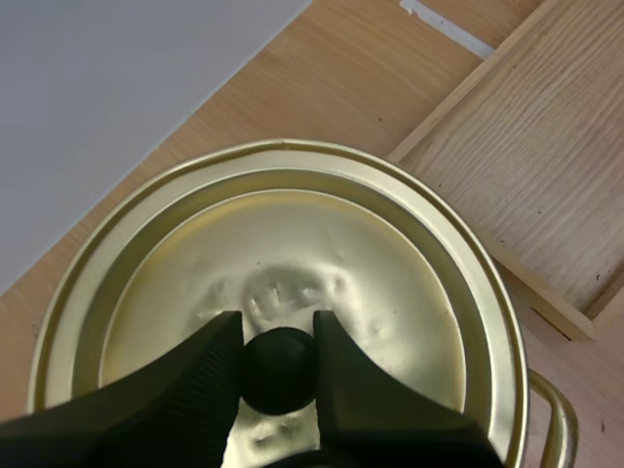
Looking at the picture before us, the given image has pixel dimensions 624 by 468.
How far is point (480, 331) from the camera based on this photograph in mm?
133

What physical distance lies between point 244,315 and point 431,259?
0.244 feet

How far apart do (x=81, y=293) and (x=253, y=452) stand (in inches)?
3.26

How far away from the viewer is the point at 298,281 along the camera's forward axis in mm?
147

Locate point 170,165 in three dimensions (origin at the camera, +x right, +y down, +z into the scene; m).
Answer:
(-0.116, -0.053, 0.294)

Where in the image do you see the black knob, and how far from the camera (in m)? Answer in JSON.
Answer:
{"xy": [278, 374], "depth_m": 0.116}

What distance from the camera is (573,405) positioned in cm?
22.3

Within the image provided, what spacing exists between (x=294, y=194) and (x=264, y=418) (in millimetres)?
83

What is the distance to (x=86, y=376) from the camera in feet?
0.44

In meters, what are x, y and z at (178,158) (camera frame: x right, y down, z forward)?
(-0.109, -0.058, 0.294)

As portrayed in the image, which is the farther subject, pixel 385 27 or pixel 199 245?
pixel 385 27

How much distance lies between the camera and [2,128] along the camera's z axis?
0.32 meters

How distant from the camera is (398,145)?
25.1 cm

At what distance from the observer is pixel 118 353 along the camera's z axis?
0.461 ft

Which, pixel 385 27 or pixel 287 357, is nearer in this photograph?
pixel 287 357

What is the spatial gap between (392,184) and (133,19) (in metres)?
0.32

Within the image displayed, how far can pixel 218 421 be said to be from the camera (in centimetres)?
10.2

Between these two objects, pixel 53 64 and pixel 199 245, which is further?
pixel 53 64
